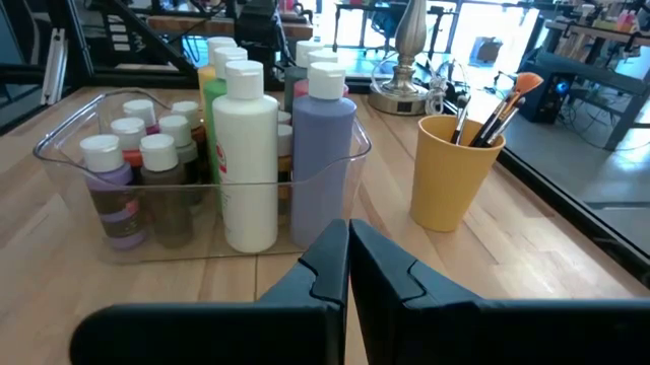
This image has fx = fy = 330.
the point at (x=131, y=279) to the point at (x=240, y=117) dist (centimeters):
16.9
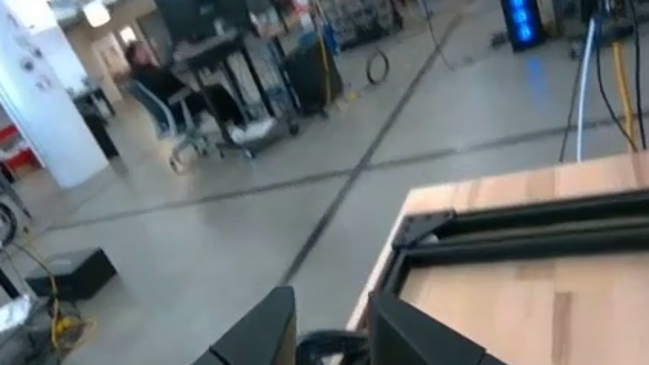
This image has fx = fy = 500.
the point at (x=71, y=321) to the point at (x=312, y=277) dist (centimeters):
151.4
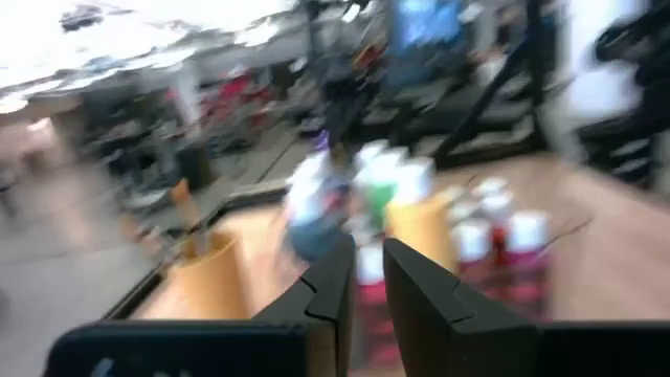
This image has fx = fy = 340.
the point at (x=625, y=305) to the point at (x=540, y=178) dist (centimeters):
26.0
